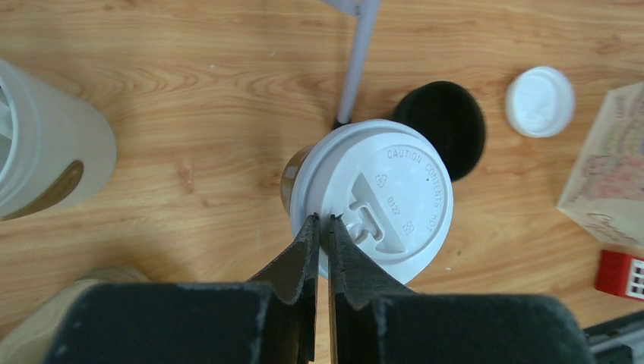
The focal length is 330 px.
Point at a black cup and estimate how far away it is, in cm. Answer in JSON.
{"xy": [439, 109], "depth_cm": 32.3}
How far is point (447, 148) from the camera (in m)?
0.331
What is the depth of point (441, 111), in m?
0.325
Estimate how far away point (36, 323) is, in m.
0.223
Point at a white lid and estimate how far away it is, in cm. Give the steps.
Position in the image: (540, 98)
Endpoints: (540, 67), (540, 136)
Size in the image = 136 − 67 = 69 px
Real size ≈ 9.2 cm
Depth = focal length × real size ÷ size in the image = 330 × 9.2 ÷ 69 = 44.0 cm
